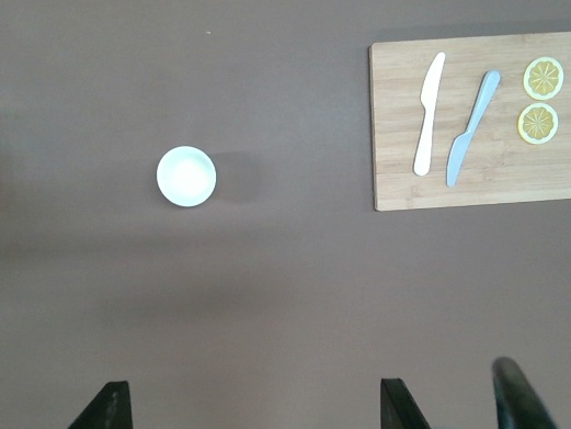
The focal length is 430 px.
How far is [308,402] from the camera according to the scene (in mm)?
671

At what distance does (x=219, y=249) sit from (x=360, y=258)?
214mm

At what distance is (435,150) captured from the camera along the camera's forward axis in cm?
62.3

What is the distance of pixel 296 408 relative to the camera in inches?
26.44

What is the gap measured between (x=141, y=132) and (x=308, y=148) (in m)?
0.24

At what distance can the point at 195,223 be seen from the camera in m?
0.64

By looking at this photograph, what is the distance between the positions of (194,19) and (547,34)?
50.4cm

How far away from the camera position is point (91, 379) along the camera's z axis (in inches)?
25.86

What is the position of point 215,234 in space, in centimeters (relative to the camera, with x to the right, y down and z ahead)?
(-10.6, 3.0, 64.0)

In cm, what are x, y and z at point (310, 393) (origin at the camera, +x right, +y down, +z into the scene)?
(4.0, 28.7, 67.0)

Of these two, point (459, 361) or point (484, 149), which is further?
point (459, 361)

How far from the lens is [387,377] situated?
671mm

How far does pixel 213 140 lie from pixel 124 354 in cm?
36.1

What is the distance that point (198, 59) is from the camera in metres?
0.61

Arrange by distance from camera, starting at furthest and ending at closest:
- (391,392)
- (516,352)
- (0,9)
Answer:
(516,352), (0,9), (391,392)

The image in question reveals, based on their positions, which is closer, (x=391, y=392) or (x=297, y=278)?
(x=391, y=392)

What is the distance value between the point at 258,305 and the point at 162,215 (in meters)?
0.20

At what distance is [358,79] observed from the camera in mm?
623

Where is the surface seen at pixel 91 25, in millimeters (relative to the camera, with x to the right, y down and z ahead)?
(-275, -267, 605)

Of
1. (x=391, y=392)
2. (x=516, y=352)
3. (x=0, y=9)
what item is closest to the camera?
(x=391, y=392)

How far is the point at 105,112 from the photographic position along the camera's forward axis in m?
0.62

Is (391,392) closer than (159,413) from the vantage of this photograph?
Yes

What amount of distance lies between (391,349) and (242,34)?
0.53 metres
